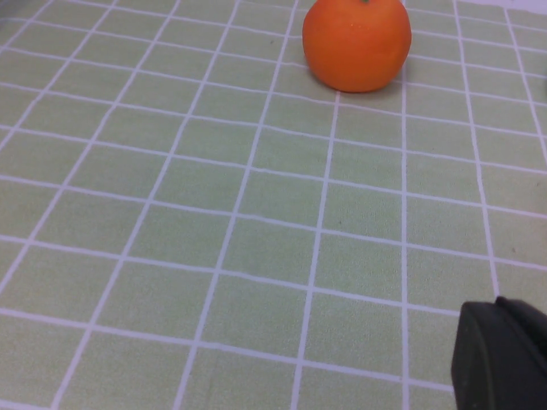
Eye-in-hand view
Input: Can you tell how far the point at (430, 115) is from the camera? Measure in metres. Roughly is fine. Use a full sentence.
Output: Along the camera's viewing axis, the point at (430, 115) is 0.36 metres out.
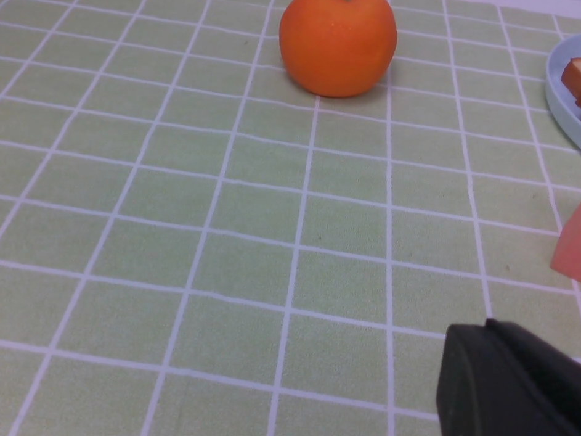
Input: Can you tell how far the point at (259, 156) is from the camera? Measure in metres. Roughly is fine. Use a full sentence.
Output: Along the camera's viewing axis, the point at (259, 156) is 0.33 metres out.
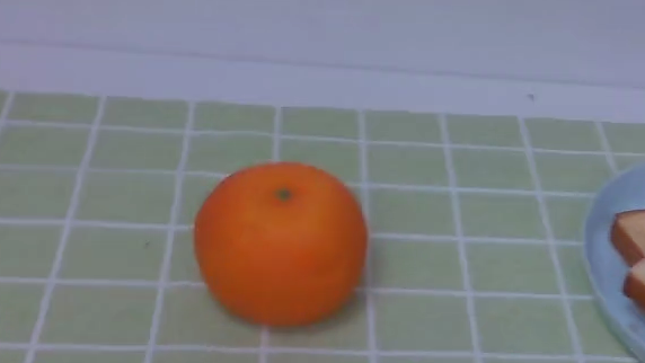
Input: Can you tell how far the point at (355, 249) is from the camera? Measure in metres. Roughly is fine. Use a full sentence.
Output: Along the camera's viewing axis, the point at (355, 249) is 0.45 metres out.
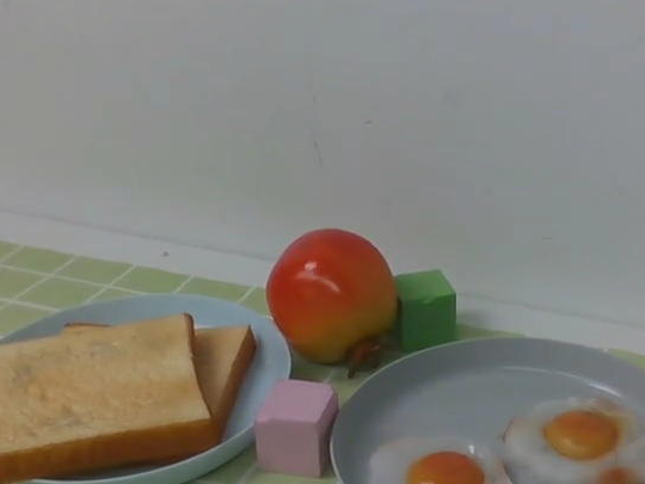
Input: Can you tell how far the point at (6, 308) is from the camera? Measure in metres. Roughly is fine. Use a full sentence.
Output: Along the camera's viewing axis, the point at (6, 308) is 0.73 metres out.
